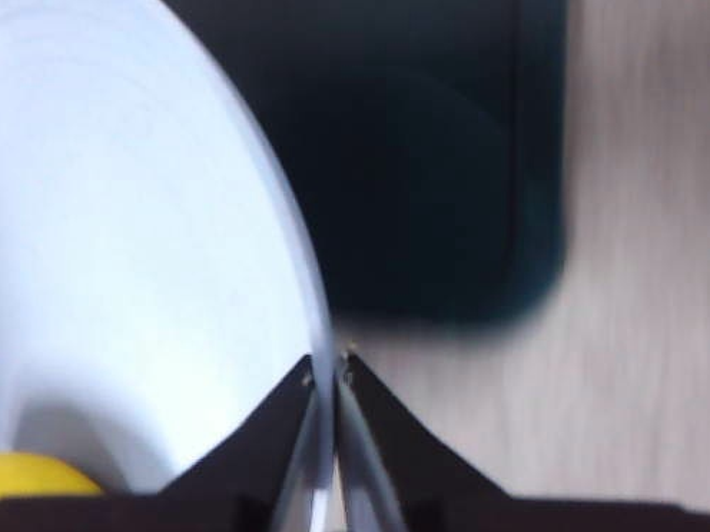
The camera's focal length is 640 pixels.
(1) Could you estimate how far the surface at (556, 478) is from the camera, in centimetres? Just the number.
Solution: 19.9
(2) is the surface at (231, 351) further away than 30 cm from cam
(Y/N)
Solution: N
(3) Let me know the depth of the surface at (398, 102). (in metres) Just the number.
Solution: 0.200
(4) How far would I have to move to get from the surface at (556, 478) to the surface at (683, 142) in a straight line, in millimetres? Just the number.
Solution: 103
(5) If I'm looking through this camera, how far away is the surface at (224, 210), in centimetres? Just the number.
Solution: 14.6
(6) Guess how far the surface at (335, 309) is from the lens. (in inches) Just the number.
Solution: 8.7
